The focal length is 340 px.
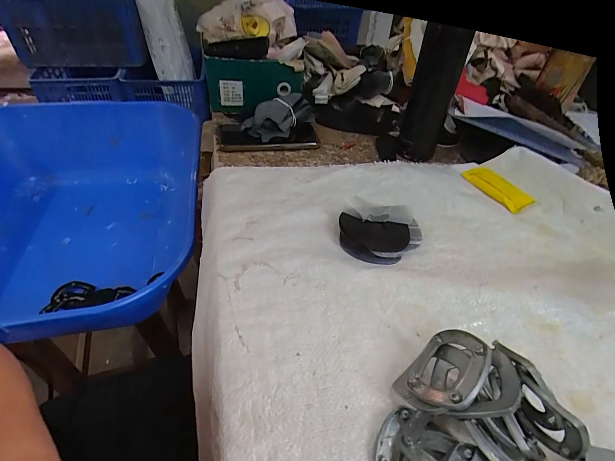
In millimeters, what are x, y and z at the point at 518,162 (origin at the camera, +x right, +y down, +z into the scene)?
(337, -109, 542)

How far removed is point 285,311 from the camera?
331mm

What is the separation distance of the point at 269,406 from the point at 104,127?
819mm

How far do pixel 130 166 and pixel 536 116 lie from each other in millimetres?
902

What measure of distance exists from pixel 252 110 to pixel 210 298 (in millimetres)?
401

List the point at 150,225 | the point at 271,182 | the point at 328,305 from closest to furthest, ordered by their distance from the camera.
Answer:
the point at 328,305 < the point at 271,182 < the point at 150,225

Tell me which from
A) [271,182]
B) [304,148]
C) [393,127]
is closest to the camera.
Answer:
[271,182]

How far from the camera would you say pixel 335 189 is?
1.613ft

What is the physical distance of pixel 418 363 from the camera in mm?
286

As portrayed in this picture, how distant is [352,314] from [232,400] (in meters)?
0.134

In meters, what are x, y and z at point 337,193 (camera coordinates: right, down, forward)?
(0.043, -0.053, 0.483)

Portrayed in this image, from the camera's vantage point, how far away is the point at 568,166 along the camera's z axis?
1.913 ft

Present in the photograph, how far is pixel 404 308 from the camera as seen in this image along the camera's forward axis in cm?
34.4

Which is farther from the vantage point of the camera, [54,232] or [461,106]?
[54,232]

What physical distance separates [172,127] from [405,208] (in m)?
0.633

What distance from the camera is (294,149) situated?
56.4 cm

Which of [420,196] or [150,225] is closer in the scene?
[420,196]

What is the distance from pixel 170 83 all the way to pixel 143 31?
0.242 metres

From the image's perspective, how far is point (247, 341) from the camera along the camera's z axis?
303mm

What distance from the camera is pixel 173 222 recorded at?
2.475ft

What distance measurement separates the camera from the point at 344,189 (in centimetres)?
49.0

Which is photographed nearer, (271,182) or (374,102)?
(271,182)

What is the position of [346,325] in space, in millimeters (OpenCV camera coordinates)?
(38, 91, 326)
